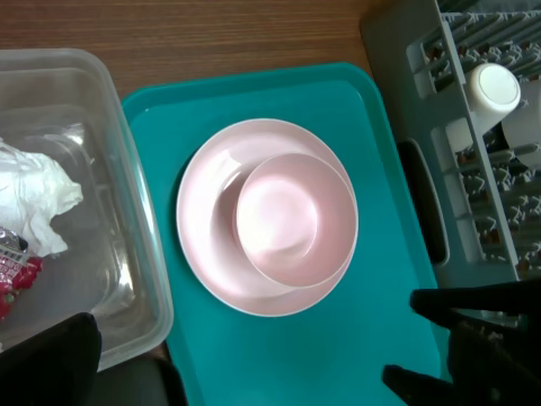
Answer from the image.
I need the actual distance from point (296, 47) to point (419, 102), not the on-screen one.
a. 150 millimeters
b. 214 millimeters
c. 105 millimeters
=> a
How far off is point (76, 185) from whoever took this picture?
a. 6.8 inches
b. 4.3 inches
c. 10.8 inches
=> c
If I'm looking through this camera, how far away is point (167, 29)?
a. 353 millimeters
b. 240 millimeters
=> a
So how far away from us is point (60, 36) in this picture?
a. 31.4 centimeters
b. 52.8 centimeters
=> a
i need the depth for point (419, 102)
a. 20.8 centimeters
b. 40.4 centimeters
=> b
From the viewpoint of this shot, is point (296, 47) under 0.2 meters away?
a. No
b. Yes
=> a
